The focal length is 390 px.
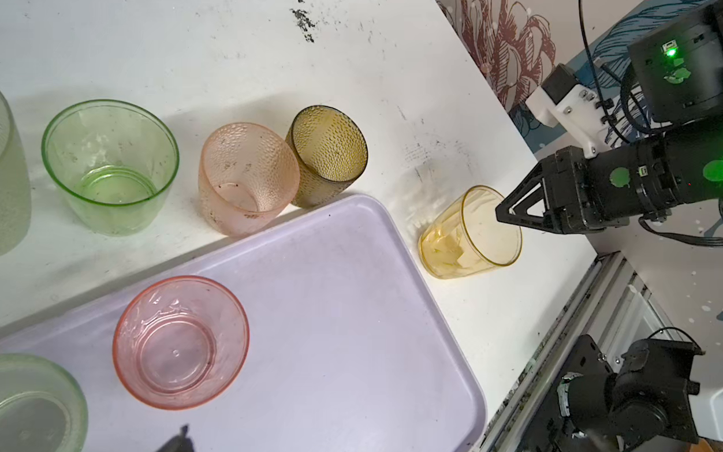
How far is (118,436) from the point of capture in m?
0.274

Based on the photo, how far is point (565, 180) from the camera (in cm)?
32.1

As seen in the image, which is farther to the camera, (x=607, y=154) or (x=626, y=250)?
(x=626, y=250)

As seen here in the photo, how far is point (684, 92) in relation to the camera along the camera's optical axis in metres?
0.243

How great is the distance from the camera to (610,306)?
59.0cm

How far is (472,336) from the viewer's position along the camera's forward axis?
0.447 metres

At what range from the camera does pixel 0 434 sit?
0.247 metres

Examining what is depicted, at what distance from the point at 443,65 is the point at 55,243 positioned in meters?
0.525

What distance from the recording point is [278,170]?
34.4cm

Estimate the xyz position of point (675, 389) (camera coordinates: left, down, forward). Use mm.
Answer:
(-292, 142, 343)

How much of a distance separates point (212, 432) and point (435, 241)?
0.852 ft

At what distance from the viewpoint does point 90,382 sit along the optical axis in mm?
276

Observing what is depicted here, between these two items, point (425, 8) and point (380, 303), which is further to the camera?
point (425, 8)

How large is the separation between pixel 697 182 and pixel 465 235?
0.586 ft

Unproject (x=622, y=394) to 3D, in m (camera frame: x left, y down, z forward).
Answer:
(-0.271, 0.163, 0.385)

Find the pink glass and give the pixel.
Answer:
(181, 341)

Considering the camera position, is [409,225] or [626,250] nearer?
[409,225]

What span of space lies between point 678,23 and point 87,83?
0.448m
